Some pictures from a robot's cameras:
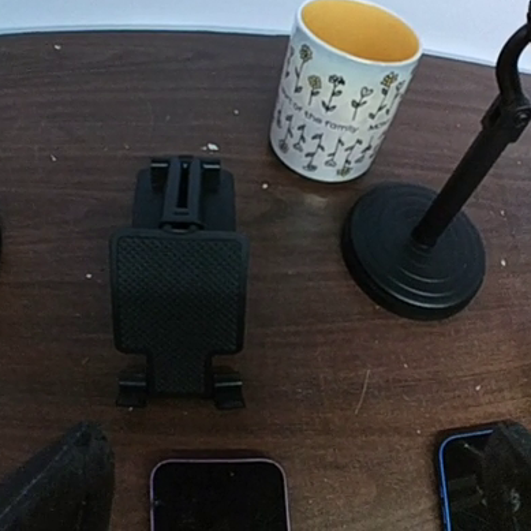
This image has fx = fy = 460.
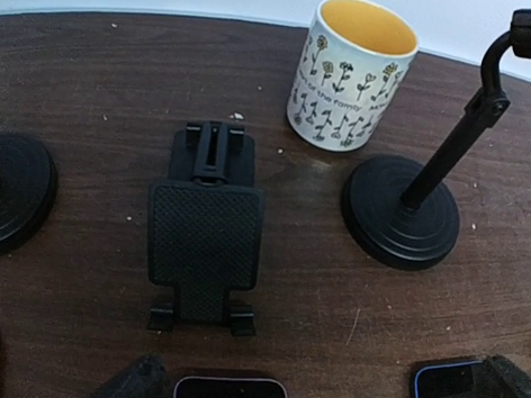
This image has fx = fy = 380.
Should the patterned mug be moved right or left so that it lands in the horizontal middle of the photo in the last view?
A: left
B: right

A

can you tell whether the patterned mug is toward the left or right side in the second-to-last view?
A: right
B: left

A

